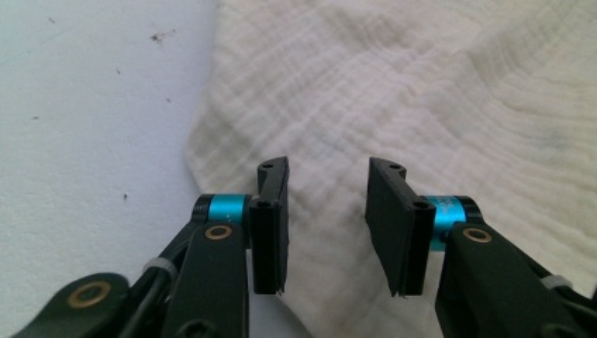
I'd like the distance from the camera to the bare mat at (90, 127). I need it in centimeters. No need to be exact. about 13 centimeters
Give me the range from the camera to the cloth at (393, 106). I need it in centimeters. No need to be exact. about 13 centimeters
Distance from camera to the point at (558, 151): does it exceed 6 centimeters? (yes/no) yes
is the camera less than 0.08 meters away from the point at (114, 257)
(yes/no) no
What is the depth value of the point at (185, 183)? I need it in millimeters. about 117 millimeters
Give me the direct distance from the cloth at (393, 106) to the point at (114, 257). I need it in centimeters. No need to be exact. about 12 centimeters
